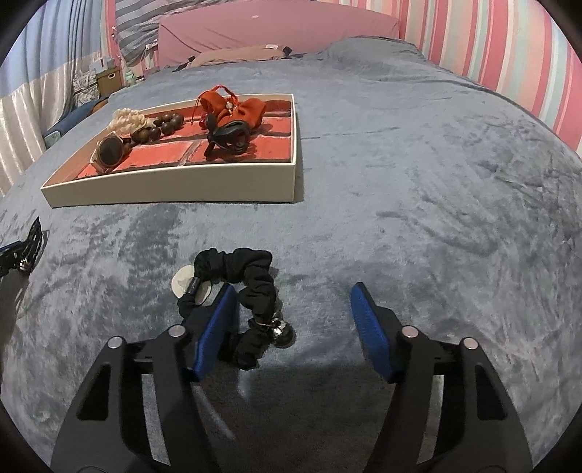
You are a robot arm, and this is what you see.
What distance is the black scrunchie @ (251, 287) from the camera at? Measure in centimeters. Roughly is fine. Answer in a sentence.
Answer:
The z-distance from the camera to the black scrunchie @ (251, 287) is 11 cm.
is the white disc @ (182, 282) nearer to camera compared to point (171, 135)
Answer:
yes
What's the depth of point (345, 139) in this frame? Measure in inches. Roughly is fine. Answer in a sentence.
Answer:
From the viewpoint of this photo, point (345, 139) is 10 in away.
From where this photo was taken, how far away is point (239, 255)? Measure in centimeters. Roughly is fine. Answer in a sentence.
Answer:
Point (239, 255) sits 12 cm from the camera.
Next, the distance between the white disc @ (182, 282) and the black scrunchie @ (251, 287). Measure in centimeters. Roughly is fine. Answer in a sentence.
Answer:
In the real scene, the white disc @ (182, 282) and the black scrunchie @ (251, 287) are separated by 5 cm, point to point.
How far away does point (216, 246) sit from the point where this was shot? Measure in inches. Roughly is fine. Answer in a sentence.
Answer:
The camera sees point (216, 246) at a depth of 6 in.
